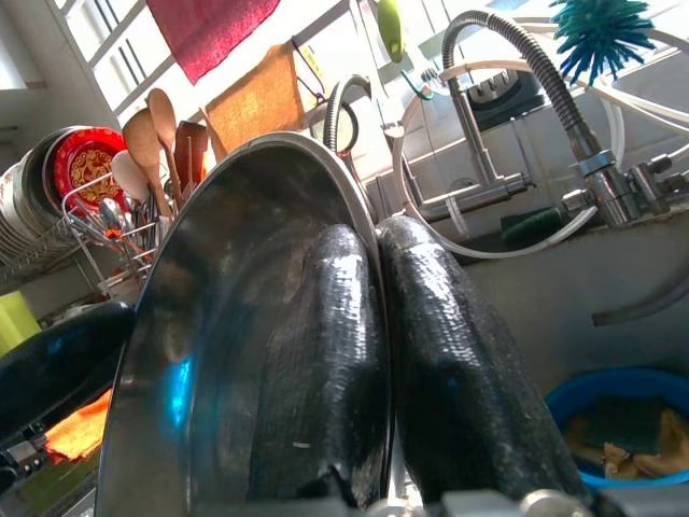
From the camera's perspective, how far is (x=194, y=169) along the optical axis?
2.423 ft

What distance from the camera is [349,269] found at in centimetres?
7.2

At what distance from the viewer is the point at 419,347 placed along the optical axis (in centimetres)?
6.2

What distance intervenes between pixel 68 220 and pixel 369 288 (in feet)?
2.554

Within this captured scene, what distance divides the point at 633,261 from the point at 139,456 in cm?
44.2

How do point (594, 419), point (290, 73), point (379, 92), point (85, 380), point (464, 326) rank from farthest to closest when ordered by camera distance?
point (290, 73) → point (379, 92) → point (594, 419) → point (85, 380) → point (464, 326)

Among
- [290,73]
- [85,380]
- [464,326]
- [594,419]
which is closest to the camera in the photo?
[464,326]

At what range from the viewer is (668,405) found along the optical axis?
40.5cm

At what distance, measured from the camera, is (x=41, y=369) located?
0.619 feet

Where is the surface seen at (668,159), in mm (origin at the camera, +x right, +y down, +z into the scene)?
(213, -57, 277)

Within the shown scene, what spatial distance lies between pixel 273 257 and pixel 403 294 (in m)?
0.132

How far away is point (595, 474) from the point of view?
39.1cm

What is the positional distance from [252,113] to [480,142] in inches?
15.18

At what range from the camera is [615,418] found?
43.3 centimetres

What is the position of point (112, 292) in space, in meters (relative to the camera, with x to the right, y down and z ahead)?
(-0.437, 0.084, 0.821)

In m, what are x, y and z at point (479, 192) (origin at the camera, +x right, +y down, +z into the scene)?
(0.156, -0.064, 0.485)

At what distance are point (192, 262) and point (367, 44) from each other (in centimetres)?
44.7

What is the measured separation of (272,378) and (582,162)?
0.988ft

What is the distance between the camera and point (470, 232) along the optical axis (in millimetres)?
492

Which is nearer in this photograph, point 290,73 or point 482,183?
point 482,183

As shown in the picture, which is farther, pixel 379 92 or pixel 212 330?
pixel 379 92

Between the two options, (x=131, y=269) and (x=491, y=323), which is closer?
(x=491, y=323)

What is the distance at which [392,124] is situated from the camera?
0.524 metres
